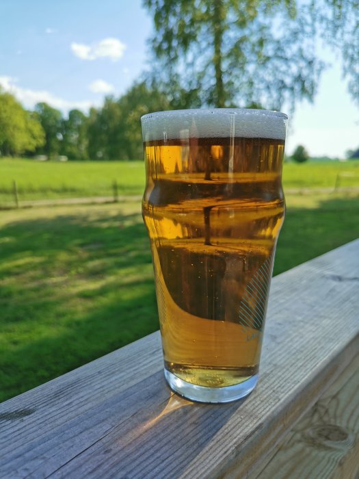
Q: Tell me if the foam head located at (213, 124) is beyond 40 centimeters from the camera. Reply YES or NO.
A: NO
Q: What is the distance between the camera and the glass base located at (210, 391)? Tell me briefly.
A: 32.5 centimeters.
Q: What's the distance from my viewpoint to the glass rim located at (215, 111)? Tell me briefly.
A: Roughly 30.4 centimeters.
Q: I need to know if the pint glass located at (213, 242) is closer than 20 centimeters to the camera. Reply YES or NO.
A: NO
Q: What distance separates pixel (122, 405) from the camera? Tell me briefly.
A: About 32.3 centimeters.
